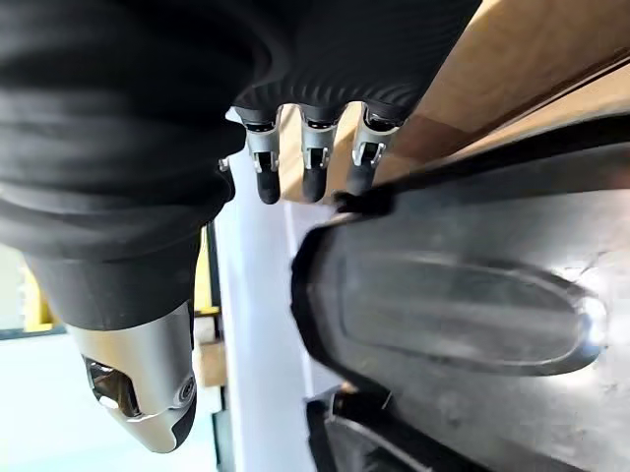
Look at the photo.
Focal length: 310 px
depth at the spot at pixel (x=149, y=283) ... 2.5 in
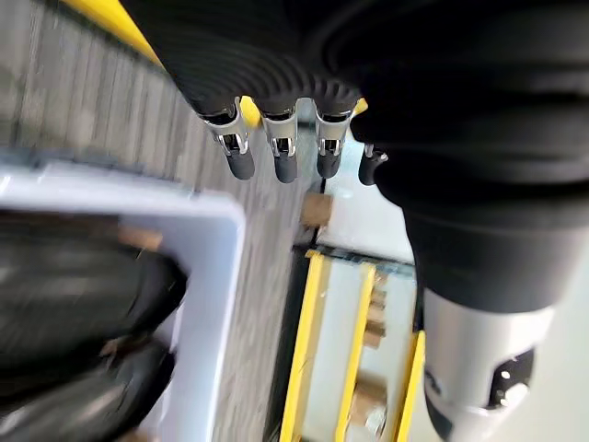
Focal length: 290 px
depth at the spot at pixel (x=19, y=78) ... 18.4 in
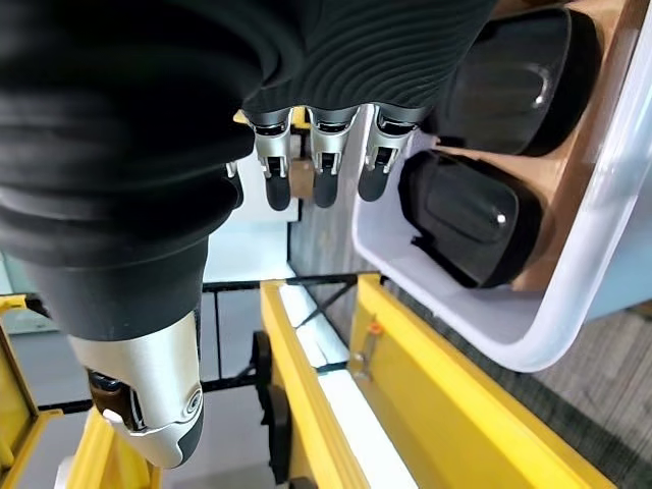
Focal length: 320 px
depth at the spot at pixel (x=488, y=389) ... 25.0 in
